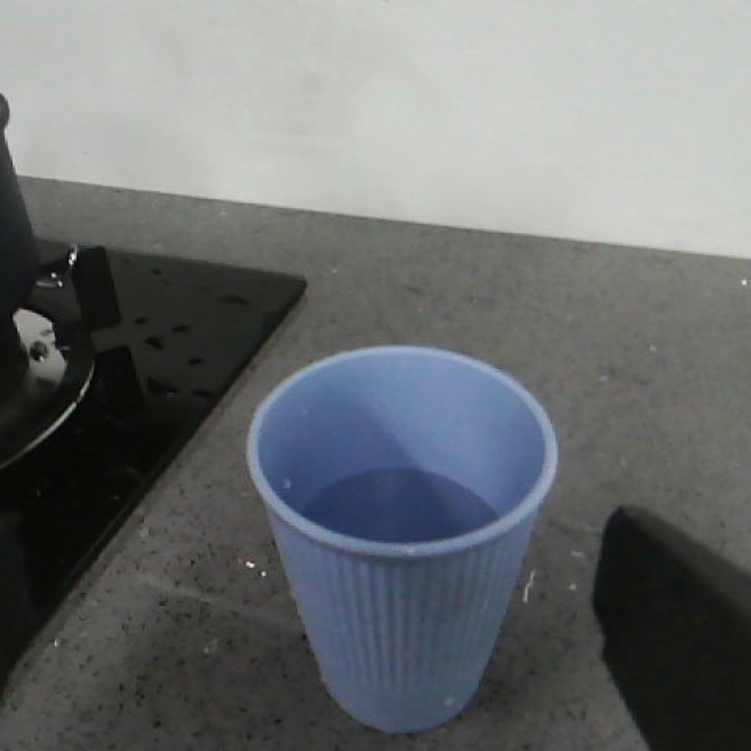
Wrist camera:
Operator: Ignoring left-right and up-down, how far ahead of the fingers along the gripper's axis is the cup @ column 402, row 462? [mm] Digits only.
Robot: 130
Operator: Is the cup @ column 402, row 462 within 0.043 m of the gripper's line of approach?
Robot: nope
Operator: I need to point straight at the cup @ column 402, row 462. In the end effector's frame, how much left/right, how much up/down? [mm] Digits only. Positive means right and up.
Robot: 29, -52
